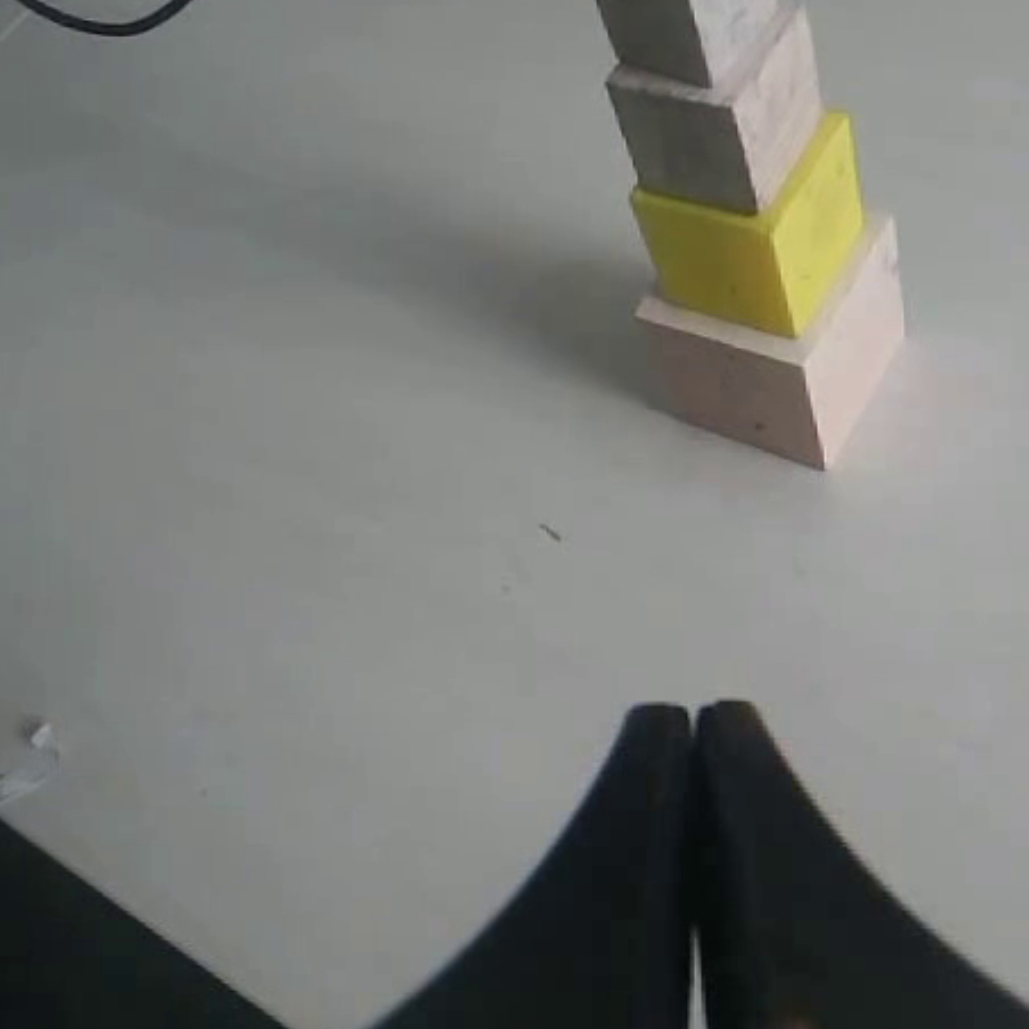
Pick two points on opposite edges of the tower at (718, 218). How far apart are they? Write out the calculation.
Real size ≈ 8.6 cm
Endpoints: (641, 230), (862, 197)
Size in pixels = √((862 − 641)² + (230 − 197)²) = 223 px
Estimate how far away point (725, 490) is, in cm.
49.8
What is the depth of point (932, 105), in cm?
59.1
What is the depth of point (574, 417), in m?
0.539
